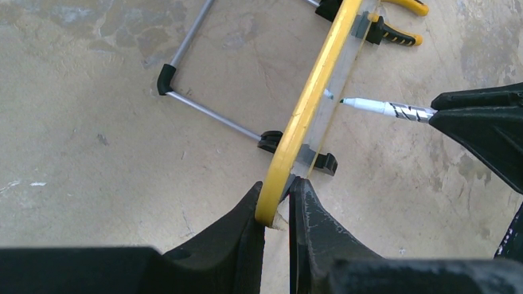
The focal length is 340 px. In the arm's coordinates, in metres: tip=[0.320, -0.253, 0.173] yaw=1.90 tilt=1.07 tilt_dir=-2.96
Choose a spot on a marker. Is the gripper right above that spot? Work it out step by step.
Marker: at (384, 108)
Where the gripper would land: (242, 193)
Gap right in the image: about 0.086 m
Gap up in the image: about 0.056 m
Image right, in the arm's axes = (cos(yaw), sin(yaw)) = (cos(1.90), sin(1.90)) = (-0.323, 0.946)
Image up, in the arm's axes = (-sin(yaw), cos(yaw)) = (-0.946, -0.323)
Move = gap right * image right + gap up * image up = 0.086 * (-0.323, 0.946) + 0.056 * (-0.946, -0.323) = (-0.081, 0.063) m
Goal = tip + move = (0.320, -0.253) + (-0.081, 0.063) = (0.239, -0.190) m
Distance to move = sqrt((-0.081)^2 + 0.063^2) = 0.103 m
Lined up (within 0.02 m)? 0.103 >= 0.02, so no
